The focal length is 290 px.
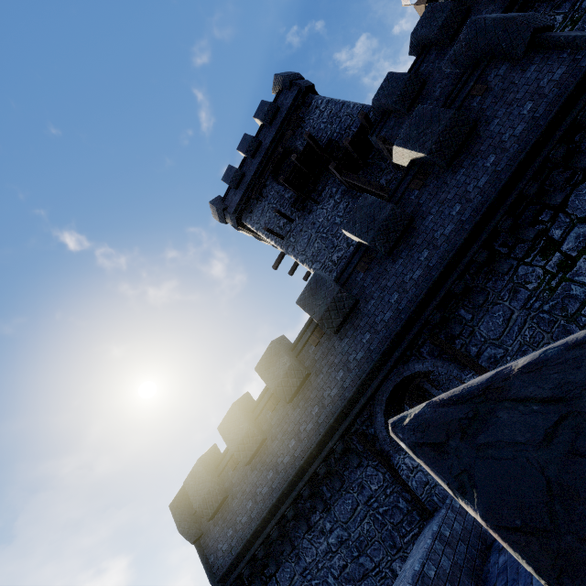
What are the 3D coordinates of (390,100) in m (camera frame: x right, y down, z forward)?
(4.25, -8.41, 12.78)

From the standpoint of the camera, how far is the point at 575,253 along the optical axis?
6.98m

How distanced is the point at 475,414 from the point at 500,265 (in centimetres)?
822

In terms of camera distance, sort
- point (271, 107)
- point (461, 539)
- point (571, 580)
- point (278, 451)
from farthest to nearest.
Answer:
1. point (271, 107)
2. point (278, 451)
3. point (461, 539)
4. point (571, 580)

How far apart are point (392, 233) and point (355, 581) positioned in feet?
33.8

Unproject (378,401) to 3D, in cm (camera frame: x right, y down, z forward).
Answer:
(262, 332, 897)

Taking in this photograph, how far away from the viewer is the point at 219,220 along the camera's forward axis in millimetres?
22953

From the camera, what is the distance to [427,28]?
12.4 meters

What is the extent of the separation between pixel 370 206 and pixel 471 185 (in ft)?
9.08

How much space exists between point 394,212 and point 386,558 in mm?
9868

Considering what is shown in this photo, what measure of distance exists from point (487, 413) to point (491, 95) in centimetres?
1056

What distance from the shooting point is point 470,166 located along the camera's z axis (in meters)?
8.27

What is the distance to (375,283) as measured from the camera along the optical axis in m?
9.30

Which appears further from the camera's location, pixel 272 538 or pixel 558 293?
pixel 272 538

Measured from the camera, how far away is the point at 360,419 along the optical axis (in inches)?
366

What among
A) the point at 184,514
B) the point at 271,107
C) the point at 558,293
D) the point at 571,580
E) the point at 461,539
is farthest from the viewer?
the point at 271,107

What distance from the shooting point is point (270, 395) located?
35.6 feet

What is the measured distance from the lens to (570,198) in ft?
23.7

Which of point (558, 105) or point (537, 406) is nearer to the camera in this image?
point (537, 406)

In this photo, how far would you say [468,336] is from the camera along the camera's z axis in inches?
314

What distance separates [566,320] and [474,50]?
8.07 metres

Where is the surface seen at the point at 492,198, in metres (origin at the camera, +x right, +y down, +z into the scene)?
(5.26, -2.51, 7.75)

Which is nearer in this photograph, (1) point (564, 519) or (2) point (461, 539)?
(1) point (564, 519)
